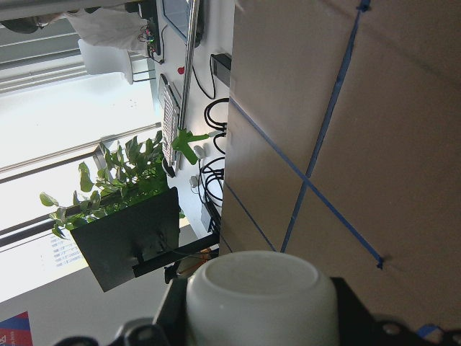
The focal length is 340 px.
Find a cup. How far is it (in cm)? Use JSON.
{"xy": [268, 298], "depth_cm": 11.2}
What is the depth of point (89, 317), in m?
2.29
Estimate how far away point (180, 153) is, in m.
1.37
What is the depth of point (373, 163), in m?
0.39
